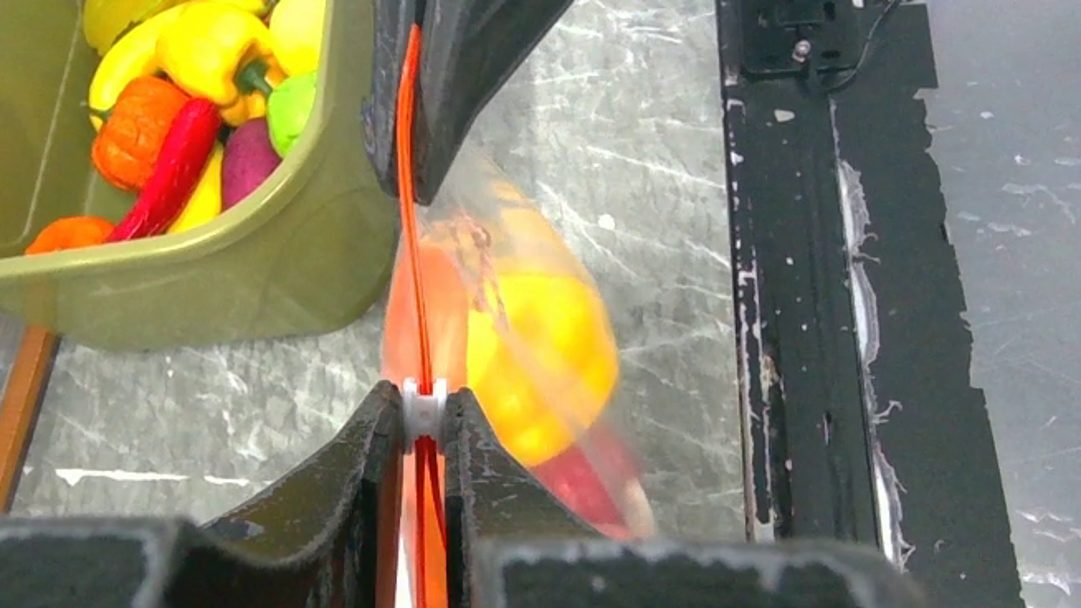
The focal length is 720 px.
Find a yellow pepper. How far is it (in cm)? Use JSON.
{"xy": [219, 63], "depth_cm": 46.0}
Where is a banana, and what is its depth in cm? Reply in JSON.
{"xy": [131, 60], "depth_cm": 50.1}
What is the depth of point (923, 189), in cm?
40.4
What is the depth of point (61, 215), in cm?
50.1
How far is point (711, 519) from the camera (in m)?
0.37
